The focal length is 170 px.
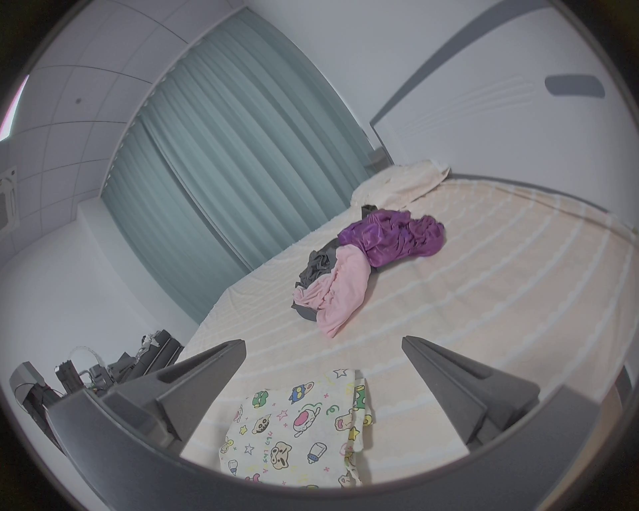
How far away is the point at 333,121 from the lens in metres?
1.295

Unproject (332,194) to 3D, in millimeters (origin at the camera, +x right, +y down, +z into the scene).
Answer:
(127, -577, 1539)

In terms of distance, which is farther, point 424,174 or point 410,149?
point 410,149

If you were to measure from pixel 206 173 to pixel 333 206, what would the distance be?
1339mm

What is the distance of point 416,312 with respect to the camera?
0.304 meters

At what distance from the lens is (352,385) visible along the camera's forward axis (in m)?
0.244

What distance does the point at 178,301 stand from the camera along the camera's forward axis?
2.157 meters

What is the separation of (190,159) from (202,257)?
3.629 feet

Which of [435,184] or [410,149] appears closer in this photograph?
[435,184]

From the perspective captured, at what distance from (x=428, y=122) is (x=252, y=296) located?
4.125 feet

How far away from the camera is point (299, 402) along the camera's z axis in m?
0.251

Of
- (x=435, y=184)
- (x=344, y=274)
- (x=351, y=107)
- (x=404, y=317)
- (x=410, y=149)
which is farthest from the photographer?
(x=351, y=107)

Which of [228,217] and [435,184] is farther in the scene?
[228,217]

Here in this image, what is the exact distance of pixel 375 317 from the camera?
36.0 centimetres

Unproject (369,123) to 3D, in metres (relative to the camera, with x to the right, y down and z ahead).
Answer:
(0.376, -0.982, 1.047)

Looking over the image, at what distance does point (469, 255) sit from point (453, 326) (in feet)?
0.585

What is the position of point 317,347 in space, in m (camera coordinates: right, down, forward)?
(-0.004, 0.220, 0.390)

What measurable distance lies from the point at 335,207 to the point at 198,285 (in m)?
1.997

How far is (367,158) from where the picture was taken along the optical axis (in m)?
1.461

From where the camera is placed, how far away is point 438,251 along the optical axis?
38.7 cm

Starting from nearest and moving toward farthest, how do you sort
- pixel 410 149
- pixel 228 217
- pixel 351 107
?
pixel 410 149
pixel 351 107
pixel 228 217

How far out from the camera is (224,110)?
1.193m

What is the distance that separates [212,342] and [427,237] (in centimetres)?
107.4
